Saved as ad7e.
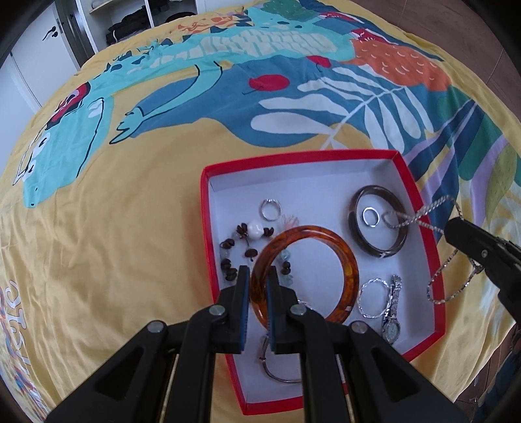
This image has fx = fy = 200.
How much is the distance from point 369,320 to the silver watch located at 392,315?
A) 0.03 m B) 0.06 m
A
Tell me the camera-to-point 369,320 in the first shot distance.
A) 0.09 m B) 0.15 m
B
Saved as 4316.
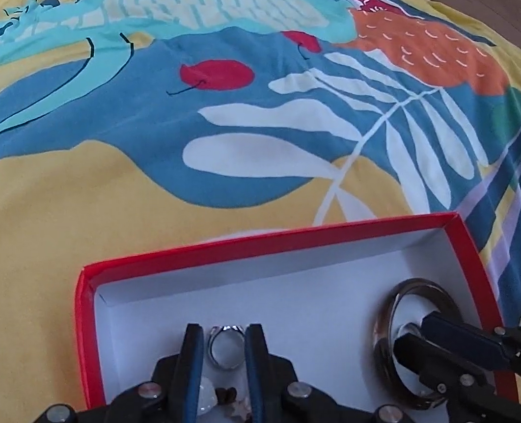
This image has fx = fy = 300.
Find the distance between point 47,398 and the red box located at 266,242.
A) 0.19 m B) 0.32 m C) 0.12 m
C
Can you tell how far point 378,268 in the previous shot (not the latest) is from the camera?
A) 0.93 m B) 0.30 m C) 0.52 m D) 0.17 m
D
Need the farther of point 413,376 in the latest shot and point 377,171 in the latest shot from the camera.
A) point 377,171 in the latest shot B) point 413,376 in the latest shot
A
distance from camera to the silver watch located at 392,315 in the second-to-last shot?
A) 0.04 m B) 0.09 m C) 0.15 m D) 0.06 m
C
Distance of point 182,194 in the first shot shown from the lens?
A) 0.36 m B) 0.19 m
B
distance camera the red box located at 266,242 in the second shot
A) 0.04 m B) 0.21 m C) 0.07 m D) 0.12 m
D
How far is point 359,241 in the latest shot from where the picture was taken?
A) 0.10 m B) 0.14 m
B
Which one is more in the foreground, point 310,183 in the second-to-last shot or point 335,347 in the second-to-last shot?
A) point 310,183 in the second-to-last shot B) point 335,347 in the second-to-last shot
B
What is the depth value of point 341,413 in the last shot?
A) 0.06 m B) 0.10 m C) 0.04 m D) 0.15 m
A
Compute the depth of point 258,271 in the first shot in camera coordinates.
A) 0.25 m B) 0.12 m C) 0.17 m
B
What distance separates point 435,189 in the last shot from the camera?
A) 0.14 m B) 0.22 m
B
